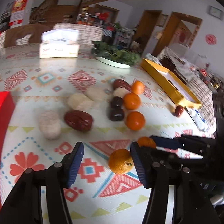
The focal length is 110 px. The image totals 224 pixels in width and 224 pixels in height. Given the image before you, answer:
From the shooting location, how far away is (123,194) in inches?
4.19

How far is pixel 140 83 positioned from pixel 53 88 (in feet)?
0.666

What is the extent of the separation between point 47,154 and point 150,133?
0.598 feet

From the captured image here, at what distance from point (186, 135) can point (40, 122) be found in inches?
8.98

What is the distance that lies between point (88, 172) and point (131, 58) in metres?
0.415

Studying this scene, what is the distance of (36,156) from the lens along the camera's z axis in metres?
0.103

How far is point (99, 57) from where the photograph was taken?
0.353m

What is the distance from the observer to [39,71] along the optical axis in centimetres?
22.2

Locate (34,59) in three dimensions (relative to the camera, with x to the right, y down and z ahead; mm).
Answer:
(-264, -186, 260)

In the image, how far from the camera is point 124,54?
1.138 ft

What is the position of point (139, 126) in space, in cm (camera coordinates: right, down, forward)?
(4.6, 2.4, 17.3)

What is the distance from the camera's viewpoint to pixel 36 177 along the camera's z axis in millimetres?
53

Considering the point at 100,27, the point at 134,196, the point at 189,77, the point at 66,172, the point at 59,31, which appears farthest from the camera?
the point at 100,27

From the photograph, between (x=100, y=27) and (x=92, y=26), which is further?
(x=100, y=27)

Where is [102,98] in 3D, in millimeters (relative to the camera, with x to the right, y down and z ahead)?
(-16, -22, 178)

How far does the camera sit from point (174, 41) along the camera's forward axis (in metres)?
1.962

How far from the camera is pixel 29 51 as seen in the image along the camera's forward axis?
302 millimetres

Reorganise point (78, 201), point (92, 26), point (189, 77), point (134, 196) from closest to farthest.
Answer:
point (78, 201) → point (134, 196) → point (92, 26) → point (189, 77)

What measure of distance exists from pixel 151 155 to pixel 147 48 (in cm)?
330.6

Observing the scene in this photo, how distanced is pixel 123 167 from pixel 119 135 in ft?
0.224

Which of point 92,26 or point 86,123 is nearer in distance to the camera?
point 86,123

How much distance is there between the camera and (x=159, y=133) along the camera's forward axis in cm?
20.6

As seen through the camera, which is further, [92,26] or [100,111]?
[92,26]
